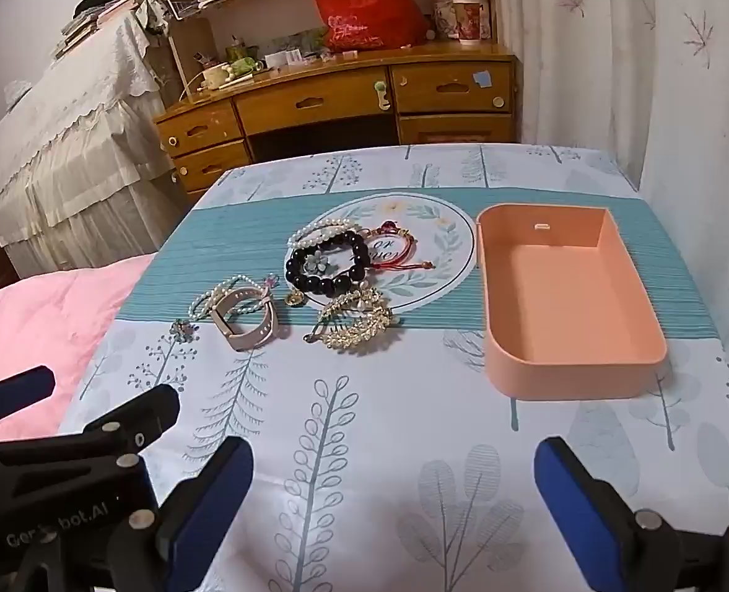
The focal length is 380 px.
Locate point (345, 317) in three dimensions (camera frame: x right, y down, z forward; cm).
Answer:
(-1.6, 1.9, 32.6)

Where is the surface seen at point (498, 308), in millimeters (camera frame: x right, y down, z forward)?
(109, 9, 294)

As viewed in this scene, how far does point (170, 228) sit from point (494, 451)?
1.47 m

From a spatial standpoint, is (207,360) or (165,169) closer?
(207,360)

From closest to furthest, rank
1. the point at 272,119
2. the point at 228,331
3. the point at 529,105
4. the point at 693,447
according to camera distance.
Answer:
the point at 693,447
the point at 228,331
the point at 529,105
the point at 272,119

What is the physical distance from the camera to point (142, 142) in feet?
3.82

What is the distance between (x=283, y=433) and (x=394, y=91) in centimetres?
98.6

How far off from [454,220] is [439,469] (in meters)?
0.27

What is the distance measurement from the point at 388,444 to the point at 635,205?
41.1 centimetres

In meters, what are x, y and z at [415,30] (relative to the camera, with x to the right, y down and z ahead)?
(0.143, -0.872, 1.004)

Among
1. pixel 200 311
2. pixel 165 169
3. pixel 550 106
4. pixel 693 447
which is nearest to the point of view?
pixel 693 447

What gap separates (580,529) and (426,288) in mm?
270

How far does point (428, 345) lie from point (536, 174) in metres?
0.31

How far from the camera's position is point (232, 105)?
104.9 centimetres

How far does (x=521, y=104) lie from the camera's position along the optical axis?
88.4 centimetres

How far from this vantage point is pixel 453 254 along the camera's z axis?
14.11 inches

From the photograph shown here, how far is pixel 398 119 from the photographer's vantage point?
3.348 feet

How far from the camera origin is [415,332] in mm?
299

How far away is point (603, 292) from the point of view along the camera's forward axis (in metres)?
0.29

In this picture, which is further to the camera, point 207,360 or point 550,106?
point 550,106

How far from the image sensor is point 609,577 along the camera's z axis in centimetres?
5.1

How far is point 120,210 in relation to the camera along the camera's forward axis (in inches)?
49.29
